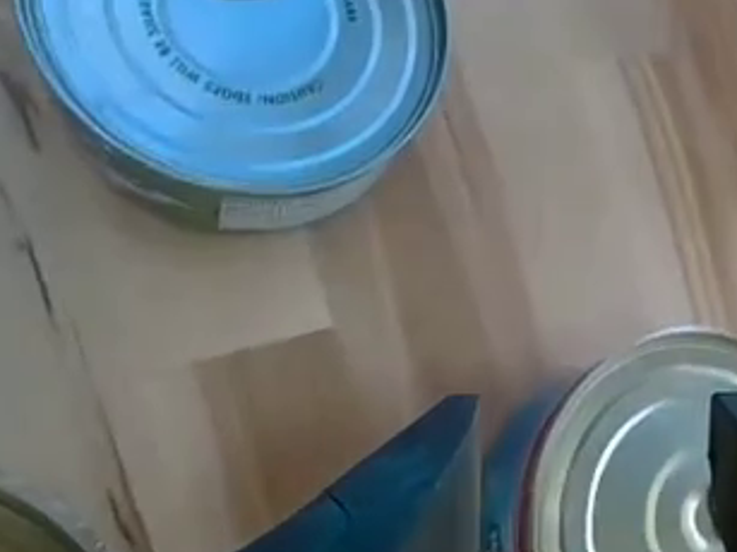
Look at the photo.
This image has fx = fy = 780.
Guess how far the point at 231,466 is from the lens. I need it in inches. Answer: It's 7 inches away.
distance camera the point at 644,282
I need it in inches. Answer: Its depth is about 8 inches.
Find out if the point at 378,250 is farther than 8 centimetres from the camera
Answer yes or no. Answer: yes
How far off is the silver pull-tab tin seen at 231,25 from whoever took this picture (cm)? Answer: Approximately 17 centimetres.
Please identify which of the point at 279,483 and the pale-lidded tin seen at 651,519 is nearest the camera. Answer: The pale-lidded tin seen at 651,519, it seems.
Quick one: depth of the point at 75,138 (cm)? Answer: Approximately 19 centimetres.
